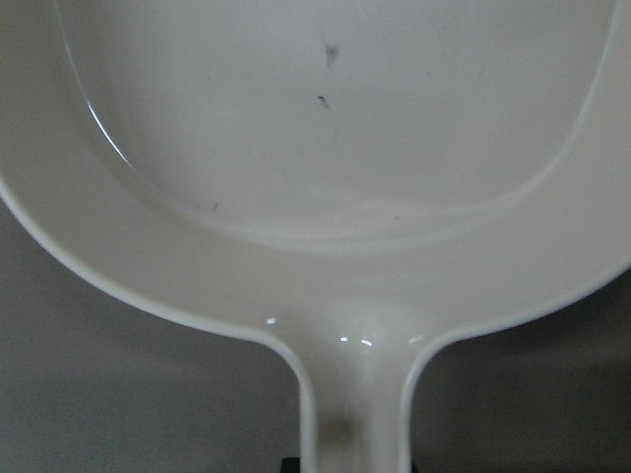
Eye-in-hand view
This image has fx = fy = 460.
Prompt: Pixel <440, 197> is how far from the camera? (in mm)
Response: 180 millimetres.

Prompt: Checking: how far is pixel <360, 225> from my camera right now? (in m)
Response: 0.177 metres.

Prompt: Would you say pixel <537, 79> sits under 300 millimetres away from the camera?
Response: Yes.

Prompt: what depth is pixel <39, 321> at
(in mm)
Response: 188 millimetres.

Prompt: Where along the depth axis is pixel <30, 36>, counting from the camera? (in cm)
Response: 16.1 centimetres.

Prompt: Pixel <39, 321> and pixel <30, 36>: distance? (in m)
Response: 0.110 metres.

